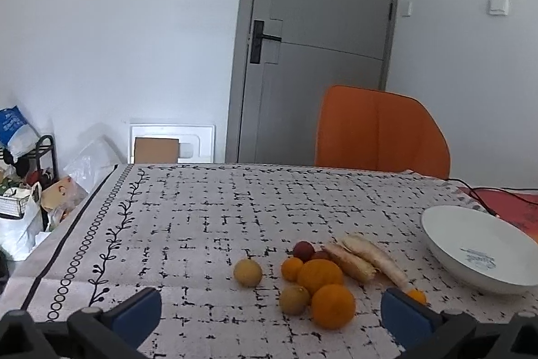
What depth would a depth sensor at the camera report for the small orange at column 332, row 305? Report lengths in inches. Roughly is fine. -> It's roughly 11 inches from the lens.
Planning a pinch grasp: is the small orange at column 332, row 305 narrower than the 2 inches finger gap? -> yes
